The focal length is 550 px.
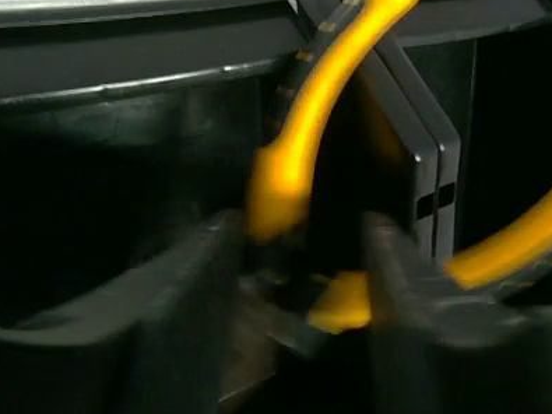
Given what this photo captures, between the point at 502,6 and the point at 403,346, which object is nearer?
the point at 403,346

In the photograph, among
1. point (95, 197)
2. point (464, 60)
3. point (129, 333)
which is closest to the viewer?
point (129, 333)

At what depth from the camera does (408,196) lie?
14.7 centimetres

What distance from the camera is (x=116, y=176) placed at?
0.181 m

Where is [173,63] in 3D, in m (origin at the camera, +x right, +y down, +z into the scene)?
(-0.025, -0.035, 0.135)

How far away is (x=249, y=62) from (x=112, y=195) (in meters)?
0.069

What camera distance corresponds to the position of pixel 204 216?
0.205 metres

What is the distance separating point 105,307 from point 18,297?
10.9 cm

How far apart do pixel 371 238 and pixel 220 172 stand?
3.64 inches

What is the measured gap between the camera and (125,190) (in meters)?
0.185

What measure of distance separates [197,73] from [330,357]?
0.124 meters

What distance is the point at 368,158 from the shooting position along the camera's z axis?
0.155m

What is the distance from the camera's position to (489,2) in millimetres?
196

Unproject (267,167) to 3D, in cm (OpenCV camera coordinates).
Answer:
(-0.2, -1.0, 13.6)

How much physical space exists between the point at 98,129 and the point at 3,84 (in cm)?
5.4

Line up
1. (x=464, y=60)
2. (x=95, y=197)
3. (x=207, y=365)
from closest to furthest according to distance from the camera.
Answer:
(x=207, y=365) → (x=95, y=197) → (x=464, y=60)

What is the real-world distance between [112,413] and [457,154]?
4.58 inches

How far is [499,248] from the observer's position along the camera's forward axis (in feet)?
0.423

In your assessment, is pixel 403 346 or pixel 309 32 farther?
pixel 309 32

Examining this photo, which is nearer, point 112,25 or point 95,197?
point 112,25

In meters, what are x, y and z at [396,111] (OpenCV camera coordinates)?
(0.033, -0.026, 0.147)

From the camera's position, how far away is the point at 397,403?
0.257 ft

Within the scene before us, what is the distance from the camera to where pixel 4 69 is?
0.119 m
